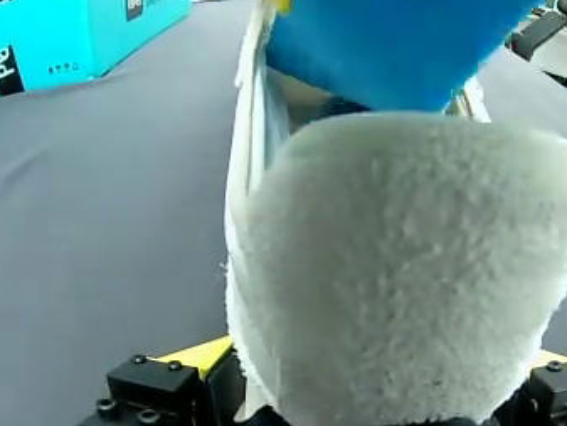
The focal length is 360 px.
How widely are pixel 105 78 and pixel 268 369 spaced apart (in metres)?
0.41

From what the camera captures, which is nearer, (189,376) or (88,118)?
(189,376)

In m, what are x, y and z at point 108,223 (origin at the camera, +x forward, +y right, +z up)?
(0.188, -0.102, -0.006)

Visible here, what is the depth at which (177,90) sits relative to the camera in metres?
0.33

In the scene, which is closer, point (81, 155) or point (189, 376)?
point (189, 376)

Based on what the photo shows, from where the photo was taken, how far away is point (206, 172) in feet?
0.73

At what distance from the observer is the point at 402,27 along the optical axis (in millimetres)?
65

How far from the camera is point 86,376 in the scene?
12.1cm

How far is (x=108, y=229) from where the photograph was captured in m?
0.18

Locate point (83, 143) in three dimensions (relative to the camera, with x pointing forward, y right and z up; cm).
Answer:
(25.5, -16.8, 5.3)

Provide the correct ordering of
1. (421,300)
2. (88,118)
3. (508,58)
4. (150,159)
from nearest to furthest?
1. (421,300)
2. (150,159)
3. (88,118)
4. (508,58)

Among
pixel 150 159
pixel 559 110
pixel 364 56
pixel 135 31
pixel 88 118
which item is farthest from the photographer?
pixel 135 31

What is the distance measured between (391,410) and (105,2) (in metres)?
0.47

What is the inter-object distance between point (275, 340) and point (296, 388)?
1.2cm

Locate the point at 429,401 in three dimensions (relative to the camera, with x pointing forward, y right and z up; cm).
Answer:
(5.7, 2.6, -3.7)

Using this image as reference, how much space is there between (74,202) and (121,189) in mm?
35

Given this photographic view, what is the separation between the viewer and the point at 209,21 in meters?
0.58

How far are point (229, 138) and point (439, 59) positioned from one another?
20.1 cm

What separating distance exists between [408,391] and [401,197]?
37 millimetres

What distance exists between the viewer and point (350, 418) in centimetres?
6.3

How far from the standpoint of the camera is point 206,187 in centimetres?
21.1

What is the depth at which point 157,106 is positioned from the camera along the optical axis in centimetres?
29.7

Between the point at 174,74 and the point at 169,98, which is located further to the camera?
the point at 174,74
